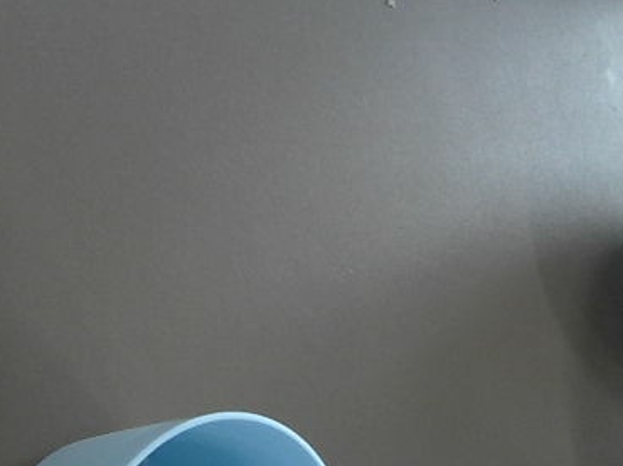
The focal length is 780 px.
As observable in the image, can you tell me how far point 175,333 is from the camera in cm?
27.8

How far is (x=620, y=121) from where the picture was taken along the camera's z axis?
0.493 m

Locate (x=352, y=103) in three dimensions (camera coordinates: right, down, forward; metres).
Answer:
(0.018, -0.058, 0.353)

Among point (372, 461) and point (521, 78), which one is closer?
point (372, 461)

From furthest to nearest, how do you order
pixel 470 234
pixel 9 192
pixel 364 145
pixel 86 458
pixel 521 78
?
pixel 521 78 → pixel 470 234 → pixel 364 145 → pixel 9 192 → pixel 86 458

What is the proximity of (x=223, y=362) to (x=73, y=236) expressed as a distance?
0.073 m

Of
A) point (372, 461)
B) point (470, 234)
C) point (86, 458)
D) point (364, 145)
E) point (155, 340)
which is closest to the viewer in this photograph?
point (86, 458)

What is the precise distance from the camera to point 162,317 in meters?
0.275

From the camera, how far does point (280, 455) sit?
207 millimetres

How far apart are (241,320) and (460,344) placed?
4.83 inches

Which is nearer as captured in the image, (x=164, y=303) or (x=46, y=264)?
(x=46, y=264)

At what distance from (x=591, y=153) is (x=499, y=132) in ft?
0.271

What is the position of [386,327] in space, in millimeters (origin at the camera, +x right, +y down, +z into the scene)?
(32, 41, 343)

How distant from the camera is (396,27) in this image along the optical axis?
0.380 meters

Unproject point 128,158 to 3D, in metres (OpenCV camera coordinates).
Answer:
(-0.065, -0.027, 0.278)

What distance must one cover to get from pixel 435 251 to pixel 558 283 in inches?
3.70

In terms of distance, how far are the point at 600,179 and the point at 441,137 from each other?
133 mm

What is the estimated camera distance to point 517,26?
44.3 centimetres

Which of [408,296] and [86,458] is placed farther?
[408,296]

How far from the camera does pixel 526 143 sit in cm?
42.9

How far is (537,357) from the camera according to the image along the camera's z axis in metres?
0.404

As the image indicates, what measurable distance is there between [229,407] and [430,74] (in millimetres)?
196

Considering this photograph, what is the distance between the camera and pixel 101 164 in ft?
0.888
